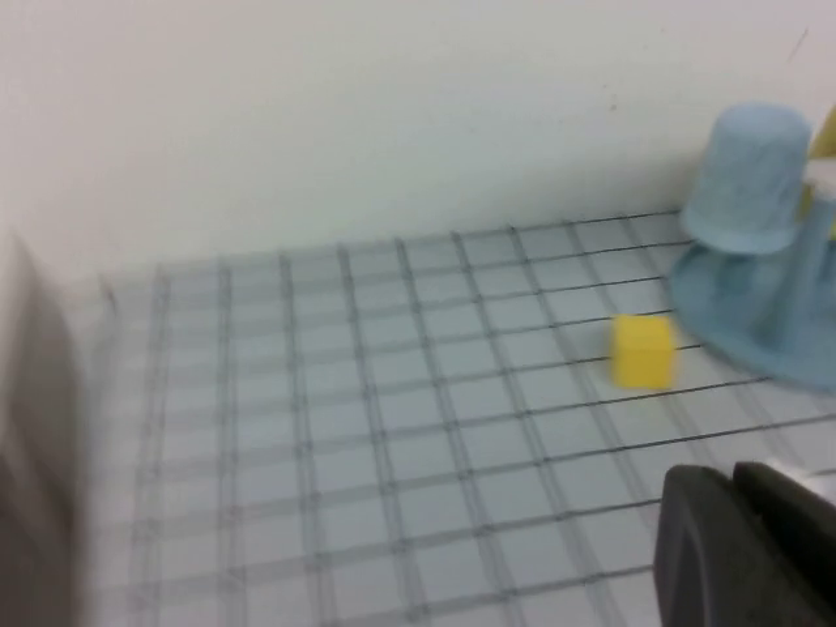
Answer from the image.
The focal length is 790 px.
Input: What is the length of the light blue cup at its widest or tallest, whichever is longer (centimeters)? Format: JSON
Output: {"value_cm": 11.0}
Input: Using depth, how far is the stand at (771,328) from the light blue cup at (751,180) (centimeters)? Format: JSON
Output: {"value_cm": 12.5}
